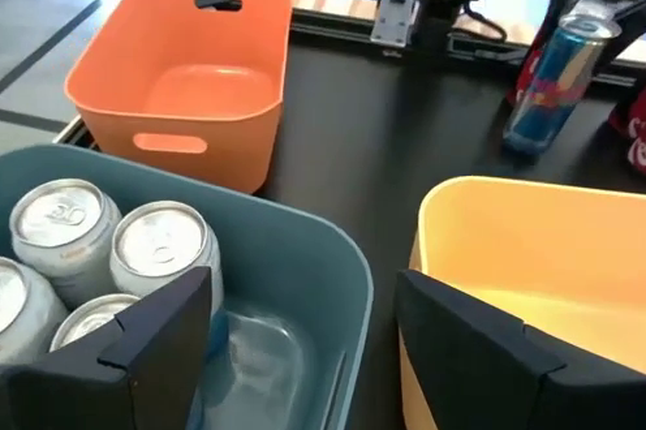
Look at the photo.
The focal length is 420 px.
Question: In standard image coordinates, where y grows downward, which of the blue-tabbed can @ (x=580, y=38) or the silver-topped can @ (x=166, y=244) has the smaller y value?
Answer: the blue-tabbed can

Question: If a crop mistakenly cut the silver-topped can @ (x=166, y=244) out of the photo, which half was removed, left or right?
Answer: left

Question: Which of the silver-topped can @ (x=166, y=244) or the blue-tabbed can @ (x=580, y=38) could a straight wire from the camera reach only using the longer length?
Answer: the blue-tabbed can

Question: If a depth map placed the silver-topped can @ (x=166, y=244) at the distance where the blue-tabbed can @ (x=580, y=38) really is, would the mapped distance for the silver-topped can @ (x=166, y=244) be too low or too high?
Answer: too high

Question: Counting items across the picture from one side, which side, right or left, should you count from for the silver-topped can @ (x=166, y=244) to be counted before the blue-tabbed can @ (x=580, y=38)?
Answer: left

